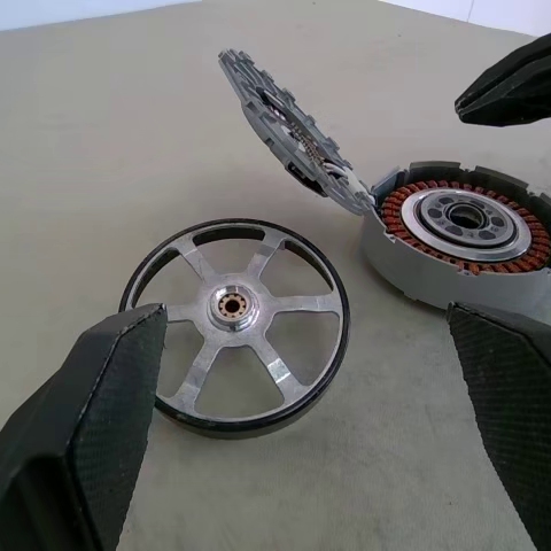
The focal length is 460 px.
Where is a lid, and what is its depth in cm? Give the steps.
Location: (261, 108)
Edge pixels: (220, 55), (362, 213)
Size in pixels = sqrt((362 - 220)^2 + (213 - 55)^2) = 212 px
Actual size: about 8.6 cm
Distance = focal length * actual size / size in pixels = 460 * 8.6 / 212 = 18.7 cm
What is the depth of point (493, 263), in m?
0.189
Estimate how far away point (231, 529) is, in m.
0.137
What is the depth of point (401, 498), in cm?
14.6
